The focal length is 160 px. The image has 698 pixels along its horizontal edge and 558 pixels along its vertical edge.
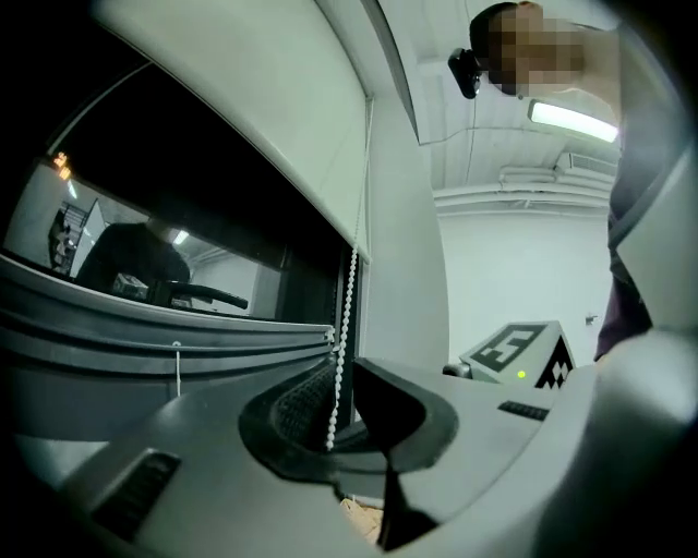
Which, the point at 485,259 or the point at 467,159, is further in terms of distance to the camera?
the point at 485,259

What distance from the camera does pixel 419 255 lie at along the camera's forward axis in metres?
0.424

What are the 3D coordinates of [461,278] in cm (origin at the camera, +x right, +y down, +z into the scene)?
(132.1, -0.4, 171.4)

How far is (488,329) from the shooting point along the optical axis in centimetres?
146.5

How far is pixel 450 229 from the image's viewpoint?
1908 millimetres

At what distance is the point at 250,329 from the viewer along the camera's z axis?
0.196 m

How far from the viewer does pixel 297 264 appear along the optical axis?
0.327 m

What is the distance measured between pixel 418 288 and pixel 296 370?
13.39 inches

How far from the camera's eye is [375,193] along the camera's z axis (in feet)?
1.788

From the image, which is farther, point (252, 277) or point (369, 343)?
point (369, 343)

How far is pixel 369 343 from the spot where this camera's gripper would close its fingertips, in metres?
0.340

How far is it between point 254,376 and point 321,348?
15.9 centimetres

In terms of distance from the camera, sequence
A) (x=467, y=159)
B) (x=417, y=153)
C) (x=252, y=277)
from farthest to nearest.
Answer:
(x=467, y=159) > (x=417, y=153) > (x=252, y=277)

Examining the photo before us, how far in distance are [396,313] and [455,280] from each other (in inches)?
68.47

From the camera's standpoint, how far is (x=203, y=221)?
0.166 m

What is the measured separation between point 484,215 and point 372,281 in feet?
7.692

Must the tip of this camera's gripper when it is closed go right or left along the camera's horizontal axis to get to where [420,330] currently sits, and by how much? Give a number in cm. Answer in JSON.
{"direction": "right", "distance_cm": 16.7}

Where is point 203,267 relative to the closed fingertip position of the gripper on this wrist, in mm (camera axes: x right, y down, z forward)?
(-191, -68, 56)

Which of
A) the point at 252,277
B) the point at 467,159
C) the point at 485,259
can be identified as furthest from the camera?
the point at 485,259

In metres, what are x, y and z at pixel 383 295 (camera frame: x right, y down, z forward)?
(0.093, 0.047, 0.443)

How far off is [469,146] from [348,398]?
2197 mm

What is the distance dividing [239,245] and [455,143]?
202.2cm

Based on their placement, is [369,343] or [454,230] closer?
[369,343]

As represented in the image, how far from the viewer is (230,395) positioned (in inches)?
6.26

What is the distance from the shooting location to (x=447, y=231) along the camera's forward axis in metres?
1.919

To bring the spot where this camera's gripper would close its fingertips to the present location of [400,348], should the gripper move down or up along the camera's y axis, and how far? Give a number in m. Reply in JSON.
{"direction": "down", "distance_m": 0.123}

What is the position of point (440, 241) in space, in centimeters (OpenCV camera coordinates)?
(24.5, -10.1, 40.6)
